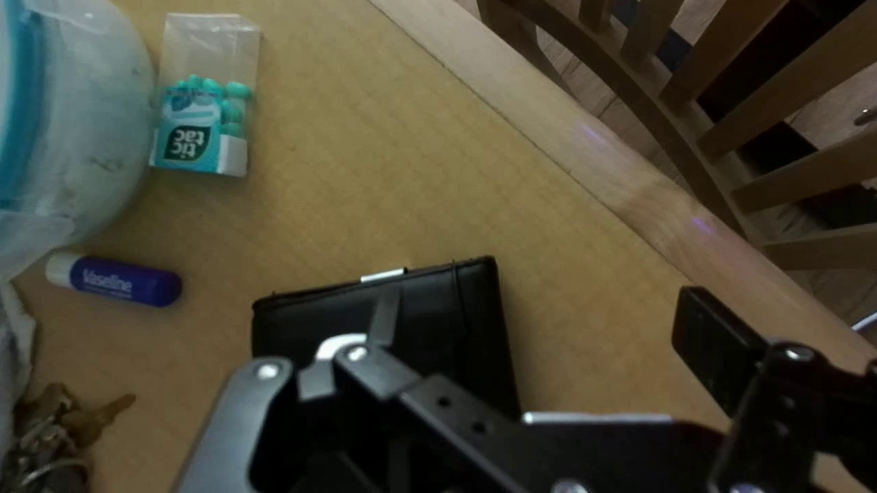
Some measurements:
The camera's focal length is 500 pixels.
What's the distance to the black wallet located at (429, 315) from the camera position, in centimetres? 19.6 centimetres, roughly.
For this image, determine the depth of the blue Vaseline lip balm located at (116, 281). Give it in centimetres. The camera is 24.1 centimetres from the blue Vaseline lip balm located at (116, 281).
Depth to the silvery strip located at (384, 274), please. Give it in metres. 0.216 metres, roughly.
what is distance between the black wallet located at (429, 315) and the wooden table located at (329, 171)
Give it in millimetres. Estimated: 84 millimetres.
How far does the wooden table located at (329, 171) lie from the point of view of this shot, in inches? Maybe 9.1 inches.
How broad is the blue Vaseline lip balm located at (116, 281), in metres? The blue Vaseline lip balm located at (116, 281): about 0.018 metres.
